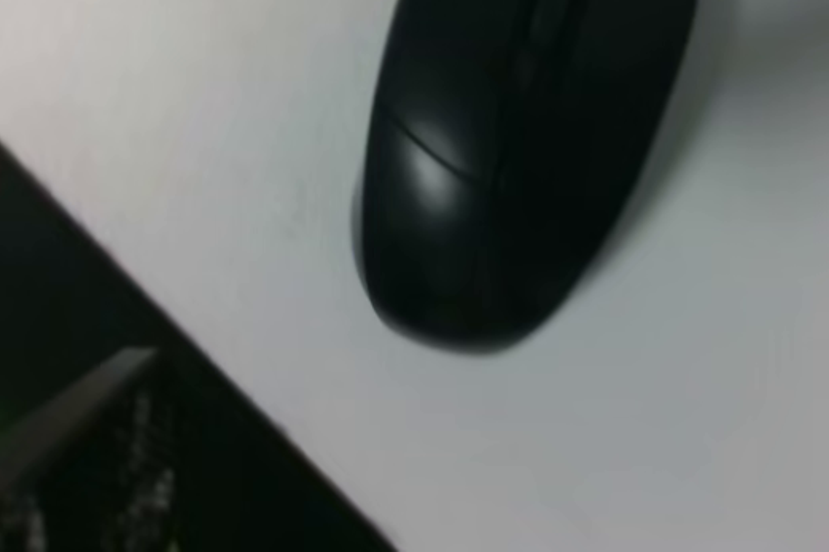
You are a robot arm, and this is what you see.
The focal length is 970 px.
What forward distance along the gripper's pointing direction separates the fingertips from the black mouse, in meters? 0.079
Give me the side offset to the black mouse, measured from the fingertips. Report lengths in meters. right 0.006
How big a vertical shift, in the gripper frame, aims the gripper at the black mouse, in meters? up 0.031
